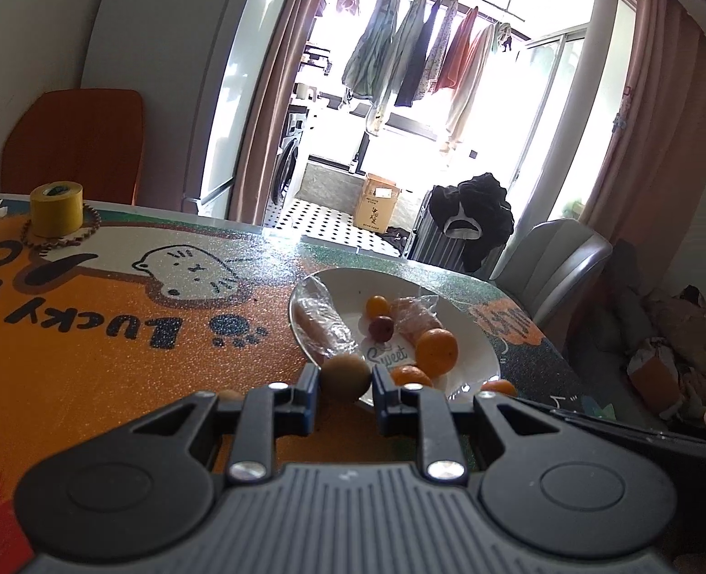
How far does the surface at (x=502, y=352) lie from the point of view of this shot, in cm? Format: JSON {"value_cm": 39.5}
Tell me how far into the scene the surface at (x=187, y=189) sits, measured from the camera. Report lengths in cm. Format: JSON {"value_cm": 85.7}
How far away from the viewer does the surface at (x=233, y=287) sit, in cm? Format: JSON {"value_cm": 33.4}
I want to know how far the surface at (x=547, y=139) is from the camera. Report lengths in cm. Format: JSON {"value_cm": 145.6}
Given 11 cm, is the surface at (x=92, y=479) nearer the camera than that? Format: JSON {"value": true}
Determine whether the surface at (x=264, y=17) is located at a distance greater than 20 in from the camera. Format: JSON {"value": true}
